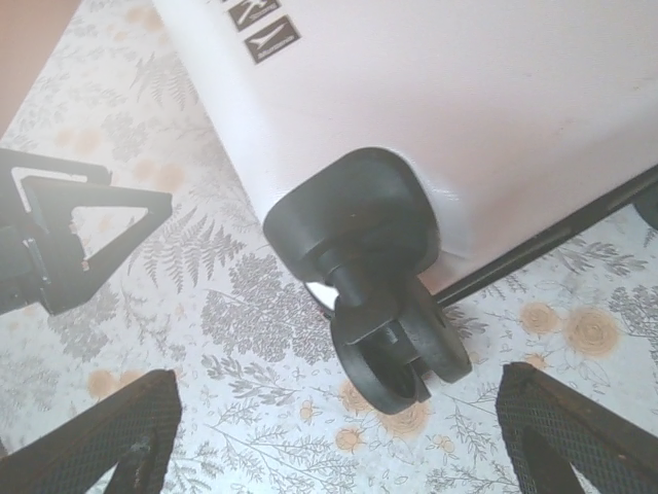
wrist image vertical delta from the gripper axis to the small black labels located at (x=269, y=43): up: 7.4 cm
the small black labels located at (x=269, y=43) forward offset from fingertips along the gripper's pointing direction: 16.2 cm
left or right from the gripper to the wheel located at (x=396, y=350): right
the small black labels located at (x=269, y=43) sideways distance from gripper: left: 3.4 cm
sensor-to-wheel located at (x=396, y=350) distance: 18.5 cm
